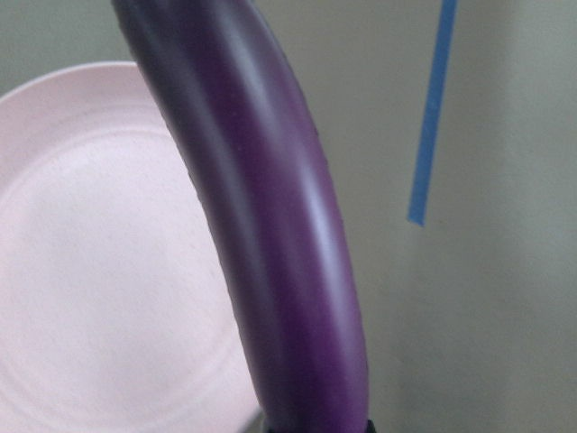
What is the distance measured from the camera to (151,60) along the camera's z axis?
0.072 m

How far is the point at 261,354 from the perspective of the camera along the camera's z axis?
0.079 meters

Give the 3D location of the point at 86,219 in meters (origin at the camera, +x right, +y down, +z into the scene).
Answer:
(-0.122, 0.000, 0.252)

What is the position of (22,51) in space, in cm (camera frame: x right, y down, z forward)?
(-18.5, -11.6, 29.0)

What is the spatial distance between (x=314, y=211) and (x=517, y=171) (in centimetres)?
23.8

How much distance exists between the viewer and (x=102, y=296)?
0.790 feet

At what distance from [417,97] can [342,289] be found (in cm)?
23.3

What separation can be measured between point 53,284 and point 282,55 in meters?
0.225

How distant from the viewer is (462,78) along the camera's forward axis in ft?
0.924

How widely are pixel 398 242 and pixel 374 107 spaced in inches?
3.55

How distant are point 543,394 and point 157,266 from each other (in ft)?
0.750

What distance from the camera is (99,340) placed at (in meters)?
0.235

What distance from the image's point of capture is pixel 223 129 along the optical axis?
7.0cm

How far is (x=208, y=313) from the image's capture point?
235mm

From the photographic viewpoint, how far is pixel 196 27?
68mm

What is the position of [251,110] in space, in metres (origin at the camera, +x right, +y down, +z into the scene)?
(-0.006, -0.018, 0.070)

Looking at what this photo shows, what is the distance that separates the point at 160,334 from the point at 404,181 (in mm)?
171

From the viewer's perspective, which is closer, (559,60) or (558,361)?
(558,361)

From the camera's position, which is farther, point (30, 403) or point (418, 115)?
point (418, 115)

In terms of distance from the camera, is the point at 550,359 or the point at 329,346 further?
the point at 550,359

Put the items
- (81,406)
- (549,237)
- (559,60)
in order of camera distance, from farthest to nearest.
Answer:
(559,60) → (549,237) → (81,406)

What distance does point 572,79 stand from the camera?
0.928 feet

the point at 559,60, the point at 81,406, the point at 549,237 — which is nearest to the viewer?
the point at 81,406
